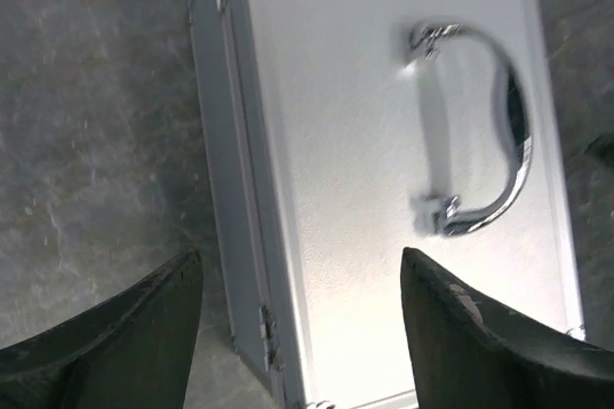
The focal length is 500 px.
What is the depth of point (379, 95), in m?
0.224
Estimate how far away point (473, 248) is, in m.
0.236
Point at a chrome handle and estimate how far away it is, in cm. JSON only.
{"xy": [454, 221], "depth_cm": 22.5}
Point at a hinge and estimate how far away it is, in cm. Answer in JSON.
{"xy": [269, 326], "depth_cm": 23.2}
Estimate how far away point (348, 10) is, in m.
0.222
